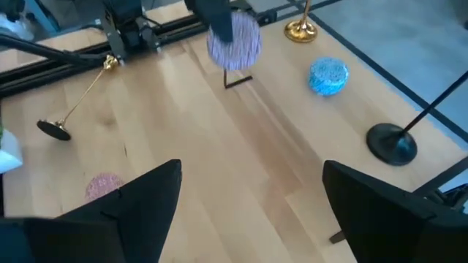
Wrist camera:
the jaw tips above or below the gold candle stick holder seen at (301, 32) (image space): below
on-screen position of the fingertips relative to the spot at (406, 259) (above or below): above
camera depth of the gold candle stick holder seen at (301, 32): 480 millimeters
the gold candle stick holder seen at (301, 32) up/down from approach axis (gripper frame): up by 72 millimeters
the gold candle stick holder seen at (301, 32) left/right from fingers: right by 127 millimeters
